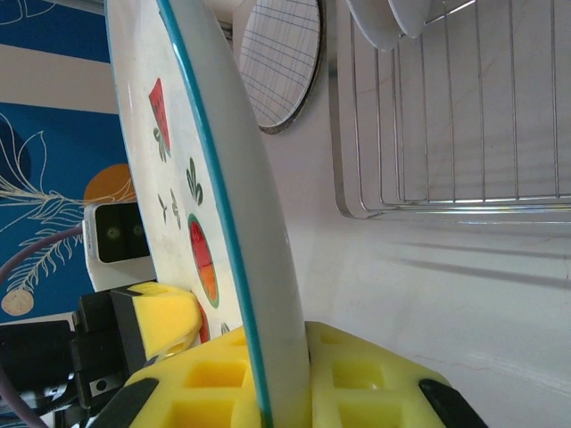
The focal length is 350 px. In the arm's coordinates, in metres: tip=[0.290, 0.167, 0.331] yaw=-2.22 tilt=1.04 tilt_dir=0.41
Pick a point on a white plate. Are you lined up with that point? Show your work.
White plate: pixel (233, 209)
Going straight down, the gripper lands: right of the picture
Offset right in the picture: about 0.027 m (measured parallel to the ground, though from here the point appears left of the landing spot)
Offset up in the picture: about 0.036 m
Picture right, in the arm's axes = (cos(yaw), sin(yaw)) = (cos(-2.22), sin(-2.22)) = (-0.605, -0.797)
Picture up, in the arm's axes = (-sin(yaw), cos(yaw)) = (0.797, -0.605)
Move = offset right * picture right + offset up * picture up = 0.027 * (-0.605, -0.797) + 0.036 * (0.797, -0.605) = (0.012, -0.043) m
New position = tip + move = (0.290, 0.167) + (0.012, -0.043) = (0.302, 0.124) m
Length of the move = sqrt(0.012^2 + (-0.043)^2) = 0.045 m
Lined up (within 0.02 m)? 0.045 >= 0.02, so no
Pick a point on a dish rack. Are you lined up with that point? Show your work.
Dish rack: pixel (451, 122)
Going straight down, the gripper lands: right of the picture
Offset right in the picture: about -0.141 m
Offset up in the picture: about 0.126 m
Picture right, in the arm's axes = (cos(yaw), sin(yaw)) = (cos(-2.22), sin(-2.22)) = (-0.605, -0.797)
Picture up, in the arm's axes = (-sin(yaw), cos(yaw)) = (0.797, -0.605)
Move = offset right * picture right + offset up * picture up = -0.141 * (-0.605, -0.797) + 0.126 * (0.797, -0.605) = (0.186, 0.036) m
New position = tip + move = (0.290, 0.167) + (0.186, 0.036) = (0.476, 0.203) m
Length of the move = sqrt(0.186^2 + 0.036^2) = 0.189 m
Lined up (within 0.02 m)? 0.189 >= 0.02, so no
